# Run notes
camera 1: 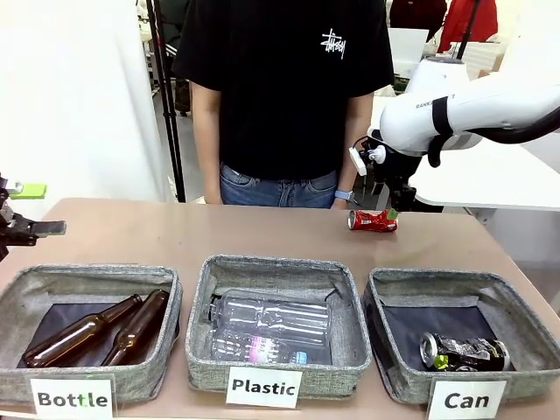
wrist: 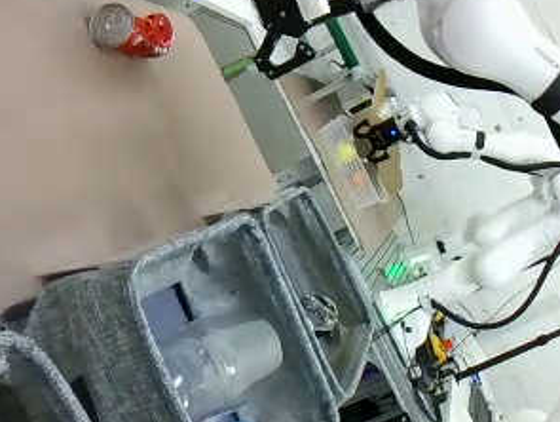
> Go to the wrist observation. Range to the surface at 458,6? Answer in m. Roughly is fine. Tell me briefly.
It's about 0.7 m away.
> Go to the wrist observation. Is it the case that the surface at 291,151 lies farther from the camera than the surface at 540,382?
no
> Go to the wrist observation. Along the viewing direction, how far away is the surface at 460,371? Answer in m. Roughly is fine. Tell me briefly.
About 2.4 m.
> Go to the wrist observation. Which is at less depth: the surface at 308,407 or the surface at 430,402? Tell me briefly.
The surface at 308,407 is nearer the lens.
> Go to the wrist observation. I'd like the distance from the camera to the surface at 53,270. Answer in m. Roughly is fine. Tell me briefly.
0.5 m.
